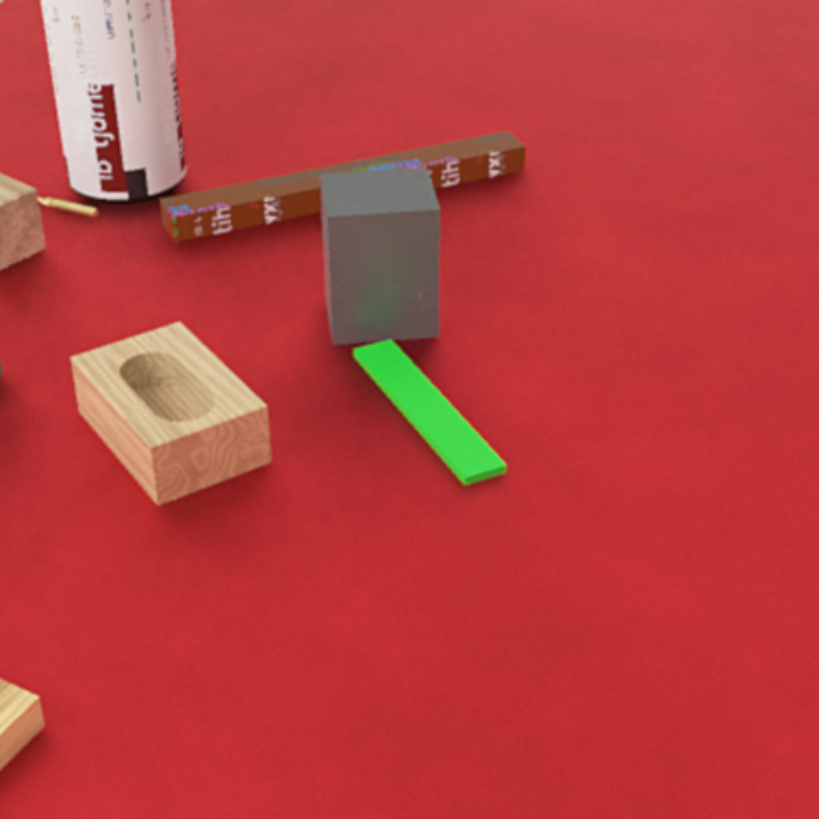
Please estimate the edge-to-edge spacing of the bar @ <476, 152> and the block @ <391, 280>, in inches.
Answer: 2.7
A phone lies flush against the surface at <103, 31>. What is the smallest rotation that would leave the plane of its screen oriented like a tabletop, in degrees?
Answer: 90
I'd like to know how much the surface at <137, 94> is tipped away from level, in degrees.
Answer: 90
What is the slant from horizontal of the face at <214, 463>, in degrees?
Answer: 90
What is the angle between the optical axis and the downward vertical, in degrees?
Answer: 55
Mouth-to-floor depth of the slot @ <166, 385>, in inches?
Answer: 0.5
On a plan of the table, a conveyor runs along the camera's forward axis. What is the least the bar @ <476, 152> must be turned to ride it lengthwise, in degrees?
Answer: 67
